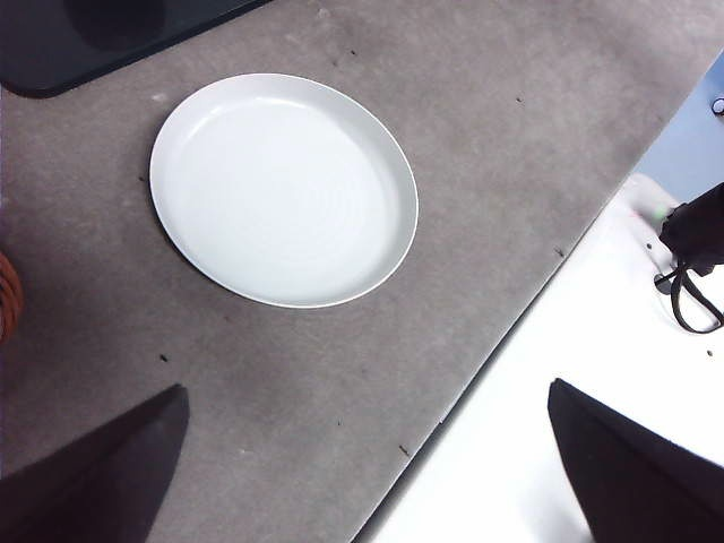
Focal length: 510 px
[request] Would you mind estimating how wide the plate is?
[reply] 187 mm
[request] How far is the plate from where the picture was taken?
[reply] 371 mm
